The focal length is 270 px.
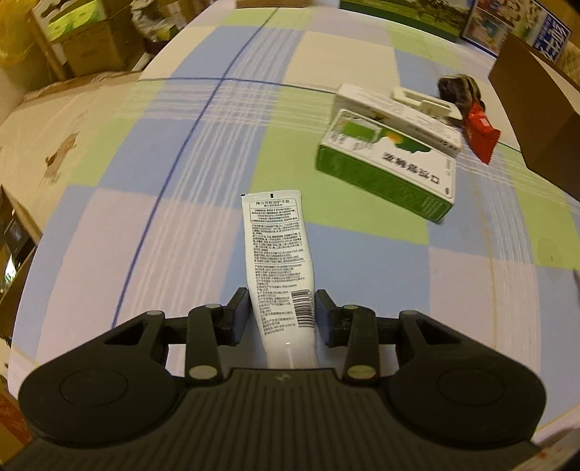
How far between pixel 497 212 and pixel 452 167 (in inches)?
3.37

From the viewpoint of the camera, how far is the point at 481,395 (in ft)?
0.137

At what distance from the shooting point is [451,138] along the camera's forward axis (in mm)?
202

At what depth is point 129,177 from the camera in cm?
21.6

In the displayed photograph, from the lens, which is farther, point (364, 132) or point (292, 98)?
point (292, 98)

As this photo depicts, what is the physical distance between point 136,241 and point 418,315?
7.68 inches

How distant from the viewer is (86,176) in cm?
21.7

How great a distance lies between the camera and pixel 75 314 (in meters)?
0.160

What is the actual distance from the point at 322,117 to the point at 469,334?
0.784 ft

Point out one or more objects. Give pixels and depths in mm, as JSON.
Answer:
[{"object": "white tube", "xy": [279, 253], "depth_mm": 173}, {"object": "red packet", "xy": [480, 132], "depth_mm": 224}, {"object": "long white box", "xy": [398, 112], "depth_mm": 211}, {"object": "checked tablecloth", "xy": [144, 225], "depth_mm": 196}]

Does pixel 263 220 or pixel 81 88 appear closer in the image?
pixel 263 220

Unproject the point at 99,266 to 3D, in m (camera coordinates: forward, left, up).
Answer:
(0.178, 0.147, -0.029)

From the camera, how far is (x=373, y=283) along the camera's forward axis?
181 mm

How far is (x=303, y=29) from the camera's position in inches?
13.81

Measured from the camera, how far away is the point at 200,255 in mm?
187

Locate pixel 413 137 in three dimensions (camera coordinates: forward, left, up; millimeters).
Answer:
(216, -119, 85)

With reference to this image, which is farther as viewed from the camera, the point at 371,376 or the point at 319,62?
the point at 319,62

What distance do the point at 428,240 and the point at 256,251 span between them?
5.40 inches
